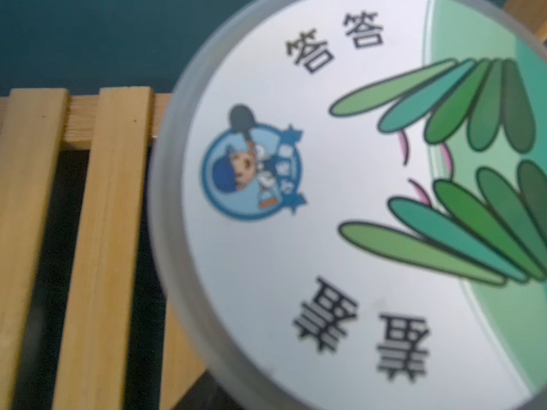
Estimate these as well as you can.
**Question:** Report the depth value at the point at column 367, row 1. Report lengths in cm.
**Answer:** Approx. 8.1cm.

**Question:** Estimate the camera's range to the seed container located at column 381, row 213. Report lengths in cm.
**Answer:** Approx. 6.7cm.

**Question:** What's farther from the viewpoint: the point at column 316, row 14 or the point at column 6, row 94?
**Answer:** The point at column 6, row 94.

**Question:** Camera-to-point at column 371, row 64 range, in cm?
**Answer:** Approx. 7.8cm.

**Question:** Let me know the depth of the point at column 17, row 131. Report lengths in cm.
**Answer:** Approx. 16.4cm.

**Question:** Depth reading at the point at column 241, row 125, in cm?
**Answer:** Approx. 7.4cm.

